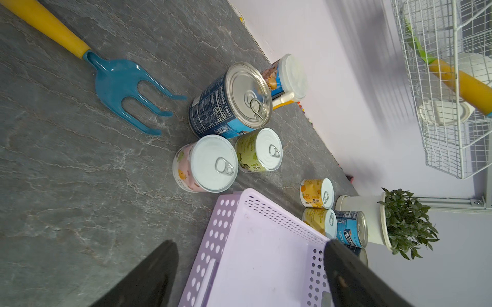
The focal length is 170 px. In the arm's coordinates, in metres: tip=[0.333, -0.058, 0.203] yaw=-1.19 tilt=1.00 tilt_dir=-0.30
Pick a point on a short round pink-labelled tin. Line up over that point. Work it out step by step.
Short round pink-labelled tin: at (205, 160)
Going straight down, the gripper lands at: (147, 219)
Offset right in the image: about 0.042 m
Offset up in the image: about 0.069 m
Image right, in the arm's axes = (cos(yaw), sin(yaw)) = (cos(-1.19), sin(-1.19)) = (0.372, -0.928)
Image up, in the arm's axes = (-sin(yaw), cos(yaw)) = (0.928, 0.372)
Move = offset right * image right + offset up * image up = 0.042 * (0.372, -0.928) + 0.069 * (0.928, 0.372) = (0.080, -0.013) m
Target = tip + move = (0.333, -0.058) + (0.080, -0.013) = (0.413, -0.071) m
Length of the move = sqrt(0.080^2 + (-0.013)^2) = 0.081 m
Lined up to begin with (within 0.02 m)? 0.081 >= 0.02, so no
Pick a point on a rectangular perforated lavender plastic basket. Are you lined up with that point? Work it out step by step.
Rectangular perforated lavender plastic basket: at (258, 263)
Going straight down, the gripper lands at: (147, 219)
Offset right in the image: about 0.201 m
Offset up in the image: about -0.091 m
Image right, in the arm's axes = (cos(yaw), sin(yaw)) = (cos(-1.19), sin(-1.19)) = (0.372, -0.928)
Image up, in the arm's axes = (-sin(yaw), cos(yaw)) = (0.928, 0.372)
Move = offset right * image right + offset up * image up = 0.201 * (0.372, -0.928) + (-0.091) * (0.928, 0.372) = (-0.010, -0.220) m
Target = tip + move = (0.333, -0.058) + (-0.010, -0.220) = (0.323, -0.278) m
Length of the move = sqrt((-0.010)^2 + (-0.220)^2) = 0.220 m
Lined up (within 0.02 m)? 0.220 >= 0.02, so no
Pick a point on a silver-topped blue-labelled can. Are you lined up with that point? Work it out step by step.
Silver-topped blue-labelled can: at (231, 109)
Going straight down, the gripper lands at: (147, 219)
Offset right in the image: about 0.046 m
Offset up in the image: about 0.122 m
Image right, in the arm's axes = (cos(yaw), sin(yaw)) = (cos(-1.19), sin(-1.19)) = (0.372, -0.928)
Image up, in the arm's axes = (-sin(yaw), cos(yaw)) = (0.928, 0.372)
Move = offset right * image right + offset up * image up = 0.046 * (0.372, -0.928) + 0.122 * (0.928, 0.372) = (0.130, 0.003) m
Target = tip + move = (0.333, -0.058) + (0.130, 0.003) = (0.463, -0.055) m
Length of the move = sqrt(0.130^2 + 0.003^2) = 0.130 m
Lined up (within 0.02 m)? 0.130 >= 0.02, so no
